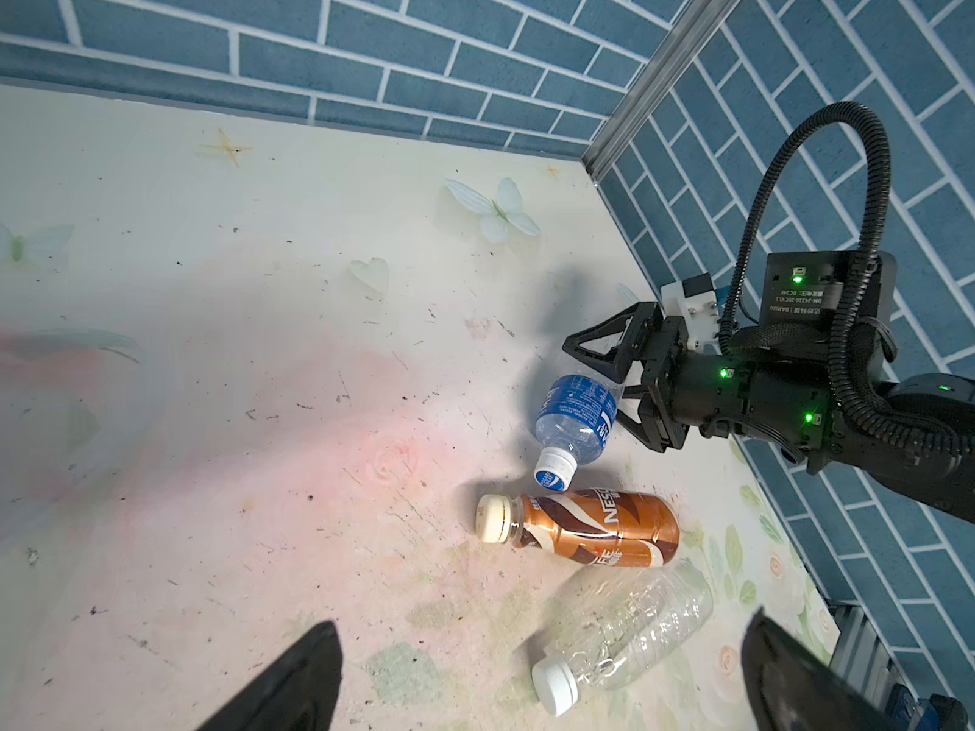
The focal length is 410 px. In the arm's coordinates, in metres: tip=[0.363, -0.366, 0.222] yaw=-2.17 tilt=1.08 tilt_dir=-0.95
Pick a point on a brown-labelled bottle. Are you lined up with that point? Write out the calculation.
Brown-labelled bottle: pixel (597, 529)
Where the gripper would land if it went straight down: (346, 646)
Offset right in the image ≈ 0.161 m
Offset up in the image ≈ 0.073 m
Image right, in the arm's axes = (cos(yaw), sin(yaw)) = (cos(-2.17), sin(-2.17)) = (-0.564, -0.826)
Image up, in the arm's axes = (-sin(yaw), cos(yaw)) = (0.826, -0.564)
Move = offset right × image right + offset up × image up = 0.161 × (-0.564, -0.826) + 0.073 × (0.826, -0.564) = (-0.031, -0.174) m
New position = tip + move = (0.363, -0.366) + (-0.031, -0.174) = (0.332, -0.540) m
Distance to move = √((-0.031)² + (-0.174)²) = 0.177 m
Lined up (within 0.02 m)? 0.177 ≥ 0.02, so no
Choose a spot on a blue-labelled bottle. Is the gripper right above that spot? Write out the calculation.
Blue-labelled bottle: pixel (574, 410)
Where the gripper would land if it went straight down: (346, 646)
Offset right in the image ≈ 0.132 m
Offset up in the image ≈ 0.157 m
Image right, in the arm's axes = (cos(yaw), sin(yaw)) = (cos(-2.17), sin(-2.17)) = (-0.564, -0.826)
Image up, in the arm's axes = (-sin(yaw), cos(yaw)) = (0.826, -0.564)
Move = offset right × image right + offset up × image up = 0.132 × (-0.564, -0.826) + 0.157 × (0.826, -0.564) = (0.055, -0.198) m
New position = tip + move = (0.363, -0.366) + (0.055, -0.198) = (0.418, -0.564) m
Distance to move = √(0.055² + (-0.198)²) = 0.205 m
Lined up (within 0.02 m)? 0.205 ≥ 0.02, so no
